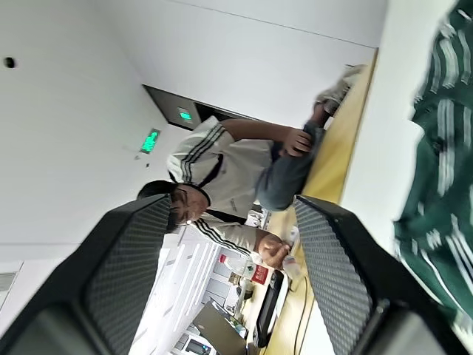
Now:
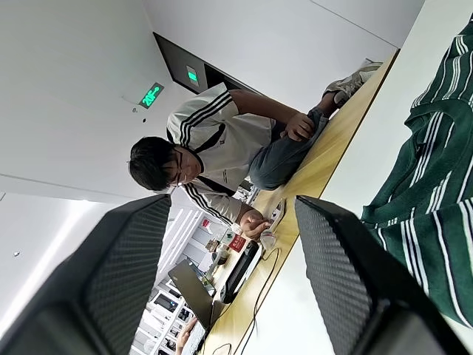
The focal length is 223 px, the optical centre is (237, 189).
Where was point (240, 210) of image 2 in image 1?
[256, 237]
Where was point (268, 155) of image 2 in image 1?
[272, 176]
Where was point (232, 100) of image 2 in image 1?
[225, 131]
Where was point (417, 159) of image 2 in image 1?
[438, 156]
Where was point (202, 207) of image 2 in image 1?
[217, 241]
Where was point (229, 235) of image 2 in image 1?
[250, 268]
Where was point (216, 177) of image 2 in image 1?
[224, 207]
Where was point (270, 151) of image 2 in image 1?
[273, 172]
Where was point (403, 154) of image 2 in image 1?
[420, 153]
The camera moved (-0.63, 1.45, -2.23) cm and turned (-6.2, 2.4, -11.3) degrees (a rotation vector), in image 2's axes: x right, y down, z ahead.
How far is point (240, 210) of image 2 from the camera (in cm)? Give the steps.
Same point in image 1: (256, 237)
Lens distortion: small
With the camera's turn undone = (256, 237) rotated by (6.2, -2.4, 11.3) degrees = (239, 214)
Parallax in y = 214 - 210 = 4 px, too small to triangulate
Depth by eye ≈ 106.3 cm
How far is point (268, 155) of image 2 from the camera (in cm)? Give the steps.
Same point in image 1: (272, 176)
Lens distortion: small
With the camera's turn undone = (272, 176) rotated by (6.2, -2.4, 11.3) degrees = (267, 158)
Parallax in y = 158 - 155 = 3 px, too small to triangulate
Depth by eye ≈ 93.7 cm
